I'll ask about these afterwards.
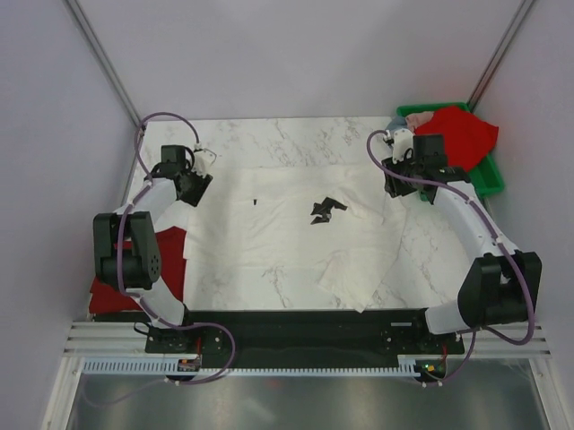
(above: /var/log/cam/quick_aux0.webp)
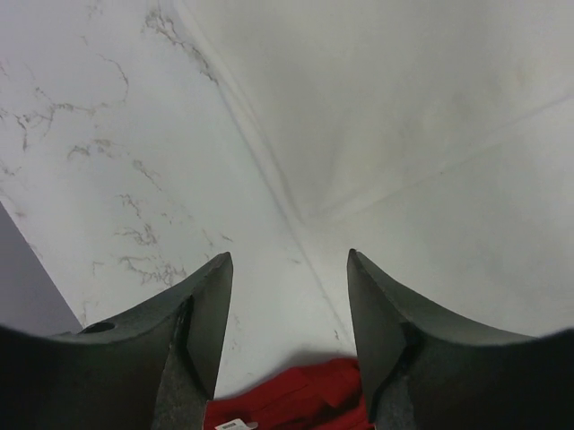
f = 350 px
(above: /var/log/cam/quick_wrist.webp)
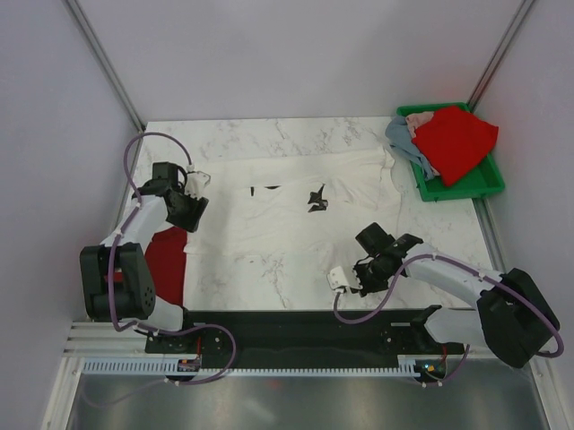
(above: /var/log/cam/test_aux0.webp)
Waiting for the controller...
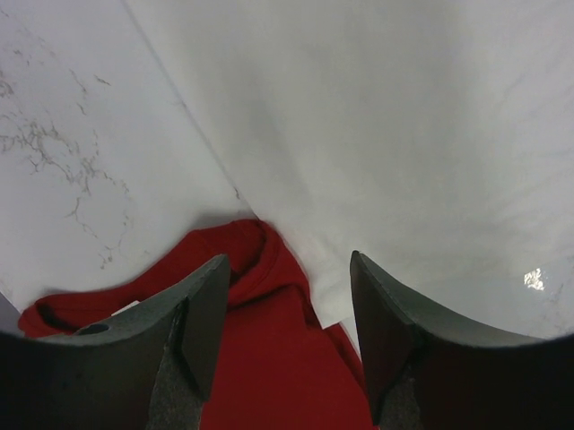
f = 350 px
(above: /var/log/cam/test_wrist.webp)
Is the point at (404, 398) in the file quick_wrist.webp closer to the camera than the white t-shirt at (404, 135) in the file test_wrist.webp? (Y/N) Y
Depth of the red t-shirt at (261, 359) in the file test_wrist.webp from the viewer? 22.1 cm
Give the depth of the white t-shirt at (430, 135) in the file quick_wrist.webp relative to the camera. 17.1 cm
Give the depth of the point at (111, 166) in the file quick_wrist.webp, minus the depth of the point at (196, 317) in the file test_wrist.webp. 13.2 cm
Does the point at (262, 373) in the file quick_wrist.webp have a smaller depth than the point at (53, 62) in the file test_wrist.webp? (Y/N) N
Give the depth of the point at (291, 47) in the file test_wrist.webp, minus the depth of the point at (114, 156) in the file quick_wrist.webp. -5.8 cm
